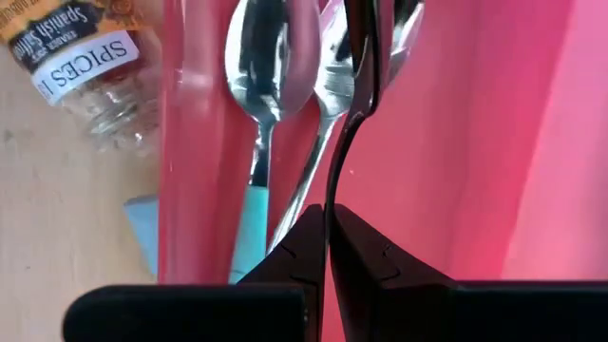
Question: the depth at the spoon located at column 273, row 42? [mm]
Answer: 119mm

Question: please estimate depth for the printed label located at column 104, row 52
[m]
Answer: 0.09m

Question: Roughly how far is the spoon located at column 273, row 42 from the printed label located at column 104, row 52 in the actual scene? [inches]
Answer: 2in

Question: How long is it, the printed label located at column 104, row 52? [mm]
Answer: 30mm

